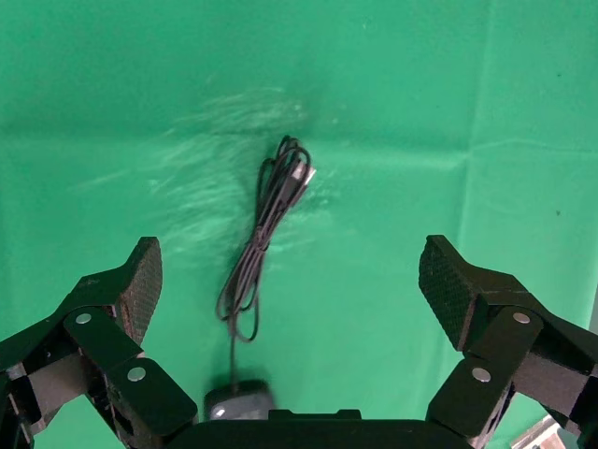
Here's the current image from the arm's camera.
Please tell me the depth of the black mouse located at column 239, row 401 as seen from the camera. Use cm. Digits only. 29.7
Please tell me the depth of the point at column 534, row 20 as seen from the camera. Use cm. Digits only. 32.2
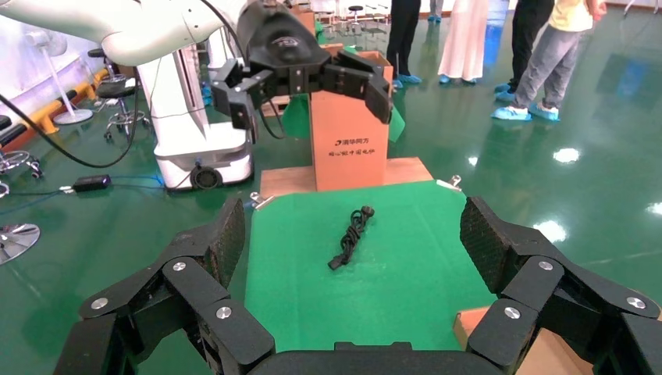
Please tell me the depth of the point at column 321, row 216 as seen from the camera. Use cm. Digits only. 90.4
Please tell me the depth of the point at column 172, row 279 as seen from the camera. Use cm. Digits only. 9.4
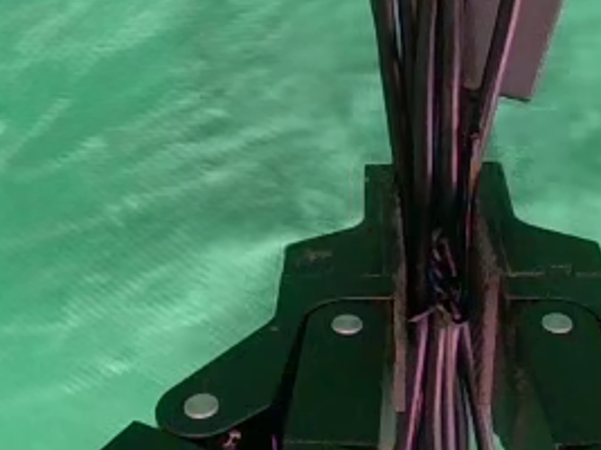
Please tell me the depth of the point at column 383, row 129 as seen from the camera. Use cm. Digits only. 18.2
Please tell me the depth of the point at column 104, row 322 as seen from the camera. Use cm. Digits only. 18.7
